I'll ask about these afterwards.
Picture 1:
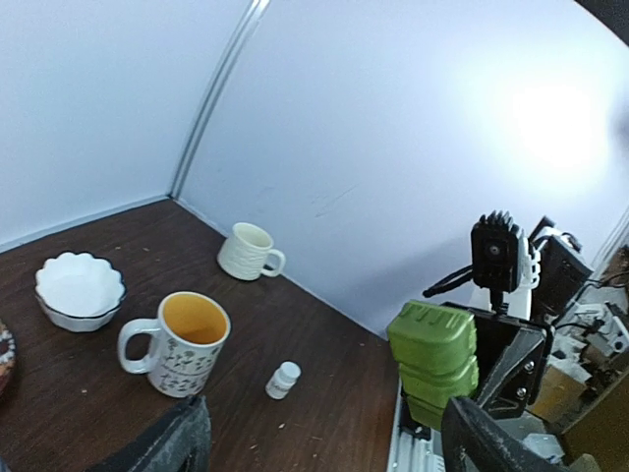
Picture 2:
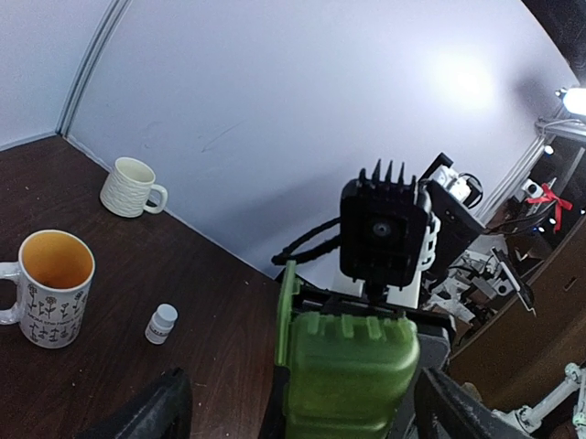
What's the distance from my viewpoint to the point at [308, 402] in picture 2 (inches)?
3.2
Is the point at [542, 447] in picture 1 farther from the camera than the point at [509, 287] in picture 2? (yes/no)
No.
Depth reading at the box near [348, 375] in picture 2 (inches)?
3.0
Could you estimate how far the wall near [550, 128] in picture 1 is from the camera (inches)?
22.9
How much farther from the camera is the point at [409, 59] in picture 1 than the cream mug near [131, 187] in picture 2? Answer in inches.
4.5
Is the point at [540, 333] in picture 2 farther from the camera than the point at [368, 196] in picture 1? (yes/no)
Yes.
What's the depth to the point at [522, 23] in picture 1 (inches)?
20.8
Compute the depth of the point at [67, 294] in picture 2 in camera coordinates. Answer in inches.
9.2
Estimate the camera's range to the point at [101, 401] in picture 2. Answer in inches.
10.5
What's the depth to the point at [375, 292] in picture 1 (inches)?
31.3
